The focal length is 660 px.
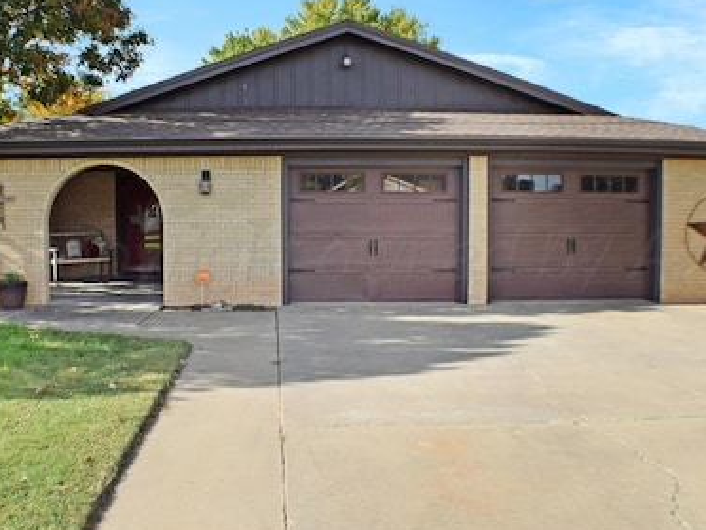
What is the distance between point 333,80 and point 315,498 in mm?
11393

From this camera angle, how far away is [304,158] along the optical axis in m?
11.3

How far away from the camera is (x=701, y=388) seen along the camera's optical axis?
6409mm

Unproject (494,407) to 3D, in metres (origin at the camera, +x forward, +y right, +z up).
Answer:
(5.63, 1.15, -1.18)

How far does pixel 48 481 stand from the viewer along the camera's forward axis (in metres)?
3.68

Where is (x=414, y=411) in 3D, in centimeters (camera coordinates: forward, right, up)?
(545, 49, -118)

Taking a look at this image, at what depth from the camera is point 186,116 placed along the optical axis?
12.7 metres

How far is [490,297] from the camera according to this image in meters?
12.0

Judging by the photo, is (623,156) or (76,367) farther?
(623,156)

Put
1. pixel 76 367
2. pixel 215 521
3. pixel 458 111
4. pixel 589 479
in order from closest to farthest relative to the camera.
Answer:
pixel 215 521 → pixel 589 479 → pixel 76 367 → pixel 458 111

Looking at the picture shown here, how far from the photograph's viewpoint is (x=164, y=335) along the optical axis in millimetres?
8486

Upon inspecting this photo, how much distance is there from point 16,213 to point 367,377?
295 inches

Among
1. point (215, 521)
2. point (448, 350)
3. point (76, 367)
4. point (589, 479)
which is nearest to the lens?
point (215, 521)

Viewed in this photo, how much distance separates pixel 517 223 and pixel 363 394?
700cm

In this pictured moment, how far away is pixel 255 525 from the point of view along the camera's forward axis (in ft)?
11.4

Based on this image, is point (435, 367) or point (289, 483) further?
point (435, 367)

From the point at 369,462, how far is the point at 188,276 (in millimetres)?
7436

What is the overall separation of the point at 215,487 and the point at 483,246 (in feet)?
28.2

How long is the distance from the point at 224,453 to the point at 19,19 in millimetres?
11682

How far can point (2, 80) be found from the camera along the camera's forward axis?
13.6m

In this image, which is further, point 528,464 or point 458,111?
point 458,111

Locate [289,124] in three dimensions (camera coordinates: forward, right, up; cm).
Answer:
(1189, -117, 255)

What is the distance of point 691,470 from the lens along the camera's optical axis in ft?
14.5
